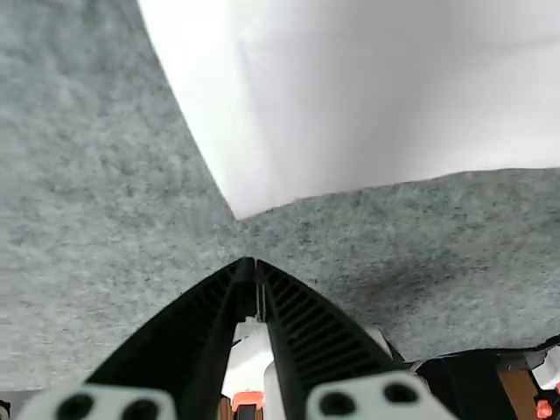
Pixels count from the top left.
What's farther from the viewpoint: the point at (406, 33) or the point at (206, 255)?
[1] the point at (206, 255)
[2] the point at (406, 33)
1

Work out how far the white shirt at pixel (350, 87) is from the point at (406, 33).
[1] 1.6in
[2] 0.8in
2

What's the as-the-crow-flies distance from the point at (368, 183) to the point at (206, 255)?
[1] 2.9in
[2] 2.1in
1

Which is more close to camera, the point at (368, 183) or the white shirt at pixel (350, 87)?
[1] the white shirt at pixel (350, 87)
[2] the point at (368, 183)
1

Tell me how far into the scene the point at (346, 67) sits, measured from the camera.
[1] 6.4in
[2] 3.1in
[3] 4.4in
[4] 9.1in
3

